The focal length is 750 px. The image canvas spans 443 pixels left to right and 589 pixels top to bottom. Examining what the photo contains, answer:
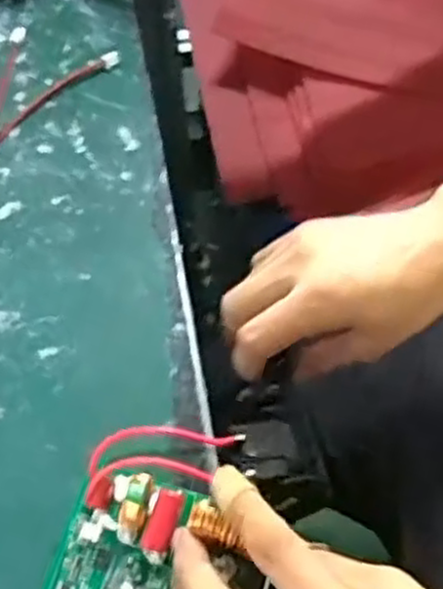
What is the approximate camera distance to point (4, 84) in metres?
0.445

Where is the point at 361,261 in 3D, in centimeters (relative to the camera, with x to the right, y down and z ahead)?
(6.9, -1.6, 37.4)

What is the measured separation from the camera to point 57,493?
14.28 inches

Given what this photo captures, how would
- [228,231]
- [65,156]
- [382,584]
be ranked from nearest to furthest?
[382,584], [65,156], [228,231]

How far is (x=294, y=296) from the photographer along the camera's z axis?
14.44 inches

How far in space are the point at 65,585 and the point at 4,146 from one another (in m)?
0.243

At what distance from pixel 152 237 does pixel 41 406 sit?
0.357ft

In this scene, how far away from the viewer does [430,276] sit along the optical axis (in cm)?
37.4

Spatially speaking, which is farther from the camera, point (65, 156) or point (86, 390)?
point (65, 156)

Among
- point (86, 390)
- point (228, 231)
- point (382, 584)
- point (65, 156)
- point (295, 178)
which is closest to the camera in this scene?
point (382, 584)

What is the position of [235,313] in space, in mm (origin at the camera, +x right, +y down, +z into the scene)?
(7, 10, 397)

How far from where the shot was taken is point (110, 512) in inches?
13.90

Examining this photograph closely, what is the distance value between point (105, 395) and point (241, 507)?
10.8 cm

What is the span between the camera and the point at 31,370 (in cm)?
38.3

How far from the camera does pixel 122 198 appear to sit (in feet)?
1.367

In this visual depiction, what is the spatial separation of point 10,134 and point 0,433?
17.4 cm

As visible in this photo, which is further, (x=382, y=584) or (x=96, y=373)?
(x=96, y=373)

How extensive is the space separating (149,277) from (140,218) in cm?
3.4

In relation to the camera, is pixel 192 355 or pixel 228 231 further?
pixel 228 231

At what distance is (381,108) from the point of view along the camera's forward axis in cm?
92.7

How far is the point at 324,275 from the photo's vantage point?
36.6 cm

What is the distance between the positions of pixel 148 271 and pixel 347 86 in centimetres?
64.8

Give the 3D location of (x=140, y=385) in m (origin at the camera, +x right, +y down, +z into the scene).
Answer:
(-0.042, 0.047, 0.383)
